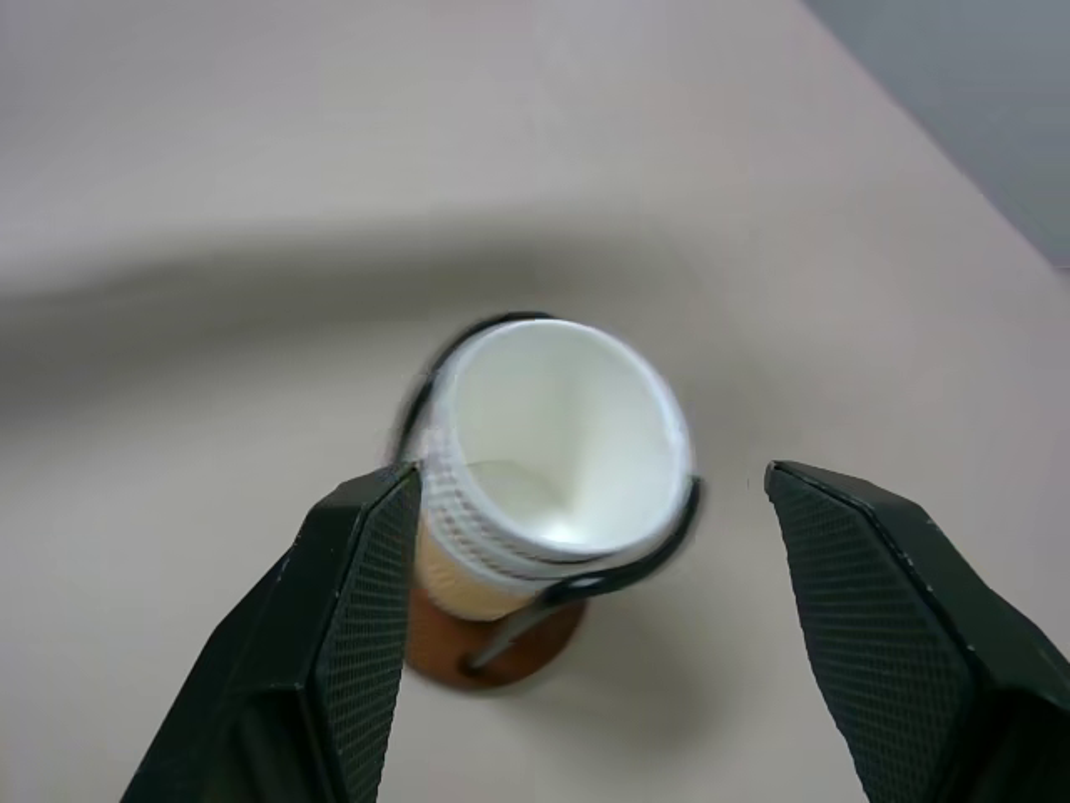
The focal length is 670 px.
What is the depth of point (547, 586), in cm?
20.0
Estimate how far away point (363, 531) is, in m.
0.075
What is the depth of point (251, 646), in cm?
6.1
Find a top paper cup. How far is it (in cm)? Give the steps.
Position in the image: (547, 380)
Edge pixels: (432, 416), (689, 468)
Size in pixels = √((689 − 432)² + (468 − 416)²) = 262 px
Physical size ≈ 8.0 cm
Distance = focal length × physical size ÷ size in pixels = 670 × 8.0 ÷ 262 = 20.5 cm
